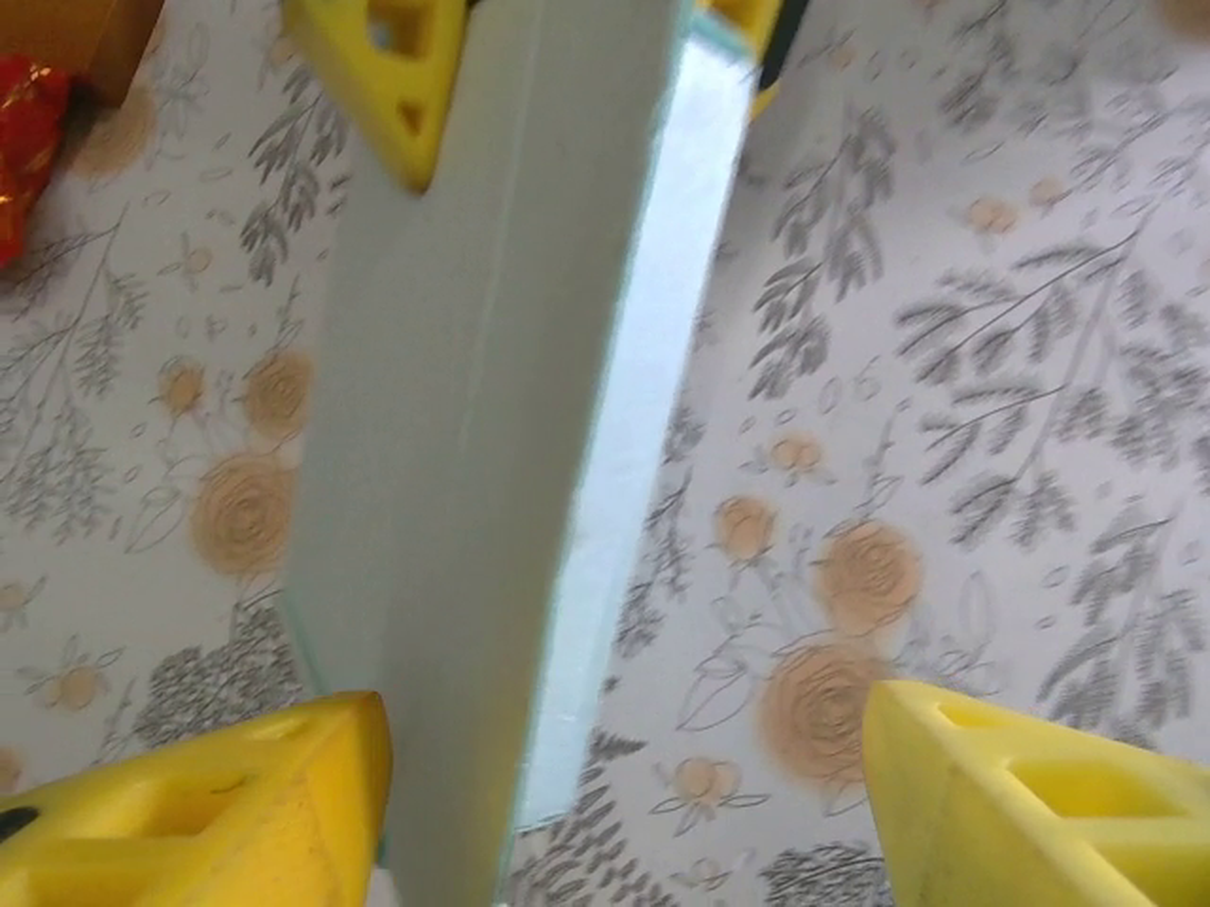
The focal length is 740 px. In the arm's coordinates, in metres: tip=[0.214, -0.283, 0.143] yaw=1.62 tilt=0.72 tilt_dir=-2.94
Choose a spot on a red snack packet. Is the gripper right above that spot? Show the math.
Red snack packet: at (34, 89)
Where the gripper would land: (684, 681)
Error right in the image ≈ -0.221 m
Error up in the image ≈ 0.206 m
Image right, in the arm's axes = (cos(yaw), sin(yaw)) = (cos(1.62), sin(1.62)) = (-0.049, 0.999)
Image up, in the arm's axes = (-sin(yaw), cos(yaw)) = (-0.999, -0.049)
Move = error right · image right + error up · image up = -0.221 · (-0.049, 0.999) + 0.206 · (-0.999, -0.049) = (-0.195, -0.231) m
Goal = tip + move = (0.214, -0.283) + (-0.195, -0.231) = (0.019, -0.514) m
Length of the move = √((-0.195)² + (-0.231)²) = 0.302 m
Lined up (within 0.02 m)? 0.302 ≥ 0.02, so no
